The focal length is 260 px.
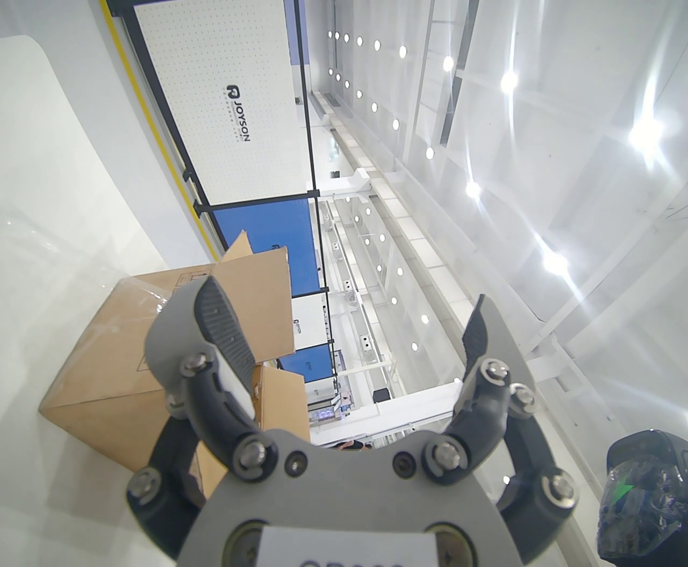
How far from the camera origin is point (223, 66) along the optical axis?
1.74 metres

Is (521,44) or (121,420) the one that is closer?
(121,420)

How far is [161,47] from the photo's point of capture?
5.122ft

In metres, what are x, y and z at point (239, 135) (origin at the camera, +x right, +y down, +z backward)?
(-0.922, -1.231, -2.086)

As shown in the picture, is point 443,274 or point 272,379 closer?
point 272,379

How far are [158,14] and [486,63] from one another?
3.68 m

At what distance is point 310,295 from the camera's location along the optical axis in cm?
370.7

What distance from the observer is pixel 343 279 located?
705.1 centimetres

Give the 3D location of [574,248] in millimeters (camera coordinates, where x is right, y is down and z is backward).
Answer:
(2415, -379, -2672)

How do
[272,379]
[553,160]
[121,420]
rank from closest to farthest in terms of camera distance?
[121,420] → [272,379] → [553,160]

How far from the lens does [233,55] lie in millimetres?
1703

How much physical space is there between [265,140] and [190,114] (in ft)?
1.89

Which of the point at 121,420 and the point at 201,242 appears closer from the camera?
the point at 121,420

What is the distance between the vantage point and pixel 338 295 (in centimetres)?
698.8

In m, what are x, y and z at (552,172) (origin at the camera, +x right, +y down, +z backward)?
(2.230, -1.229, -2.731)

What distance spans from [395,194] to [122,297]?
6.47 metres

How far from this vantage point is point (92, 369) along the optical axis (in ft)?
0.91

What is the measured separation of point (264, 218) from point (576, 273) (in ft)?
11.19

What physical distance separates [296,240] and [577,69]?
3.31 m

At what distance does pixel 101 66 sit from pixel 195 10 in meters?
0.69

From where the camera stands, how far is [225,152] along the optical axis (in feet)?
7.05

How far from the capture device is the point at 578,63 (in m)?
2.18

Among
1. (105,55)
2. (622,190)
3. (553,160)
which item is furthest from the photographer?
(553,160)
